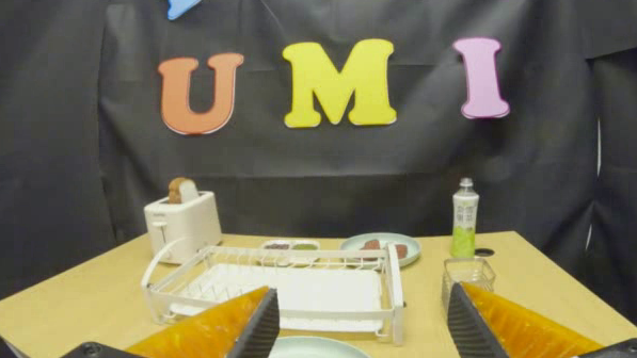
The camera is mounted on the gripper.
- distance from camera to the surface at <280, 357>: 40.5 centimeters.
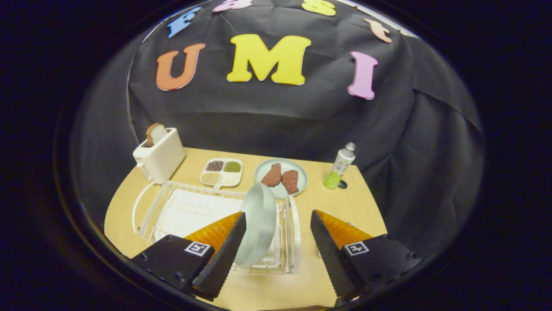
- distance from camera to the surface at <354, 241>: 7.4 centimeters.
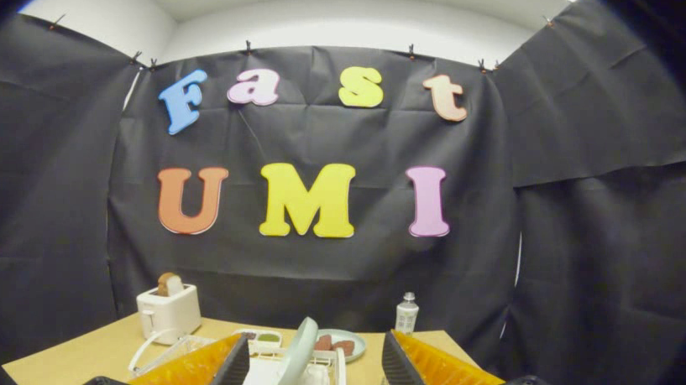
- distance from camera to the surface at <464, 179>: 98.6 centimeters.
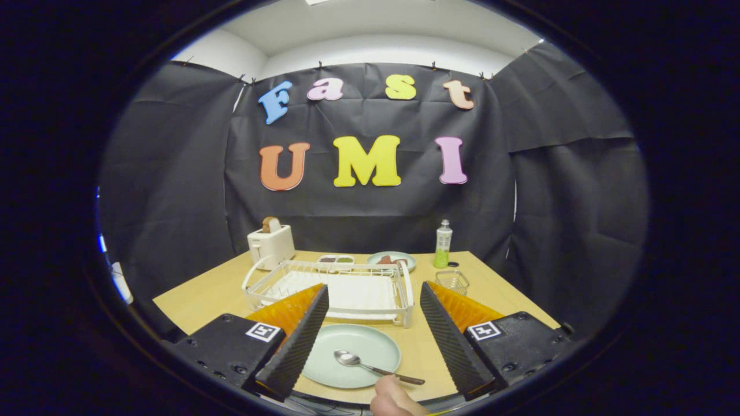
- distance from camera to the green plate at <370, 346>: 27.0 centimeters.
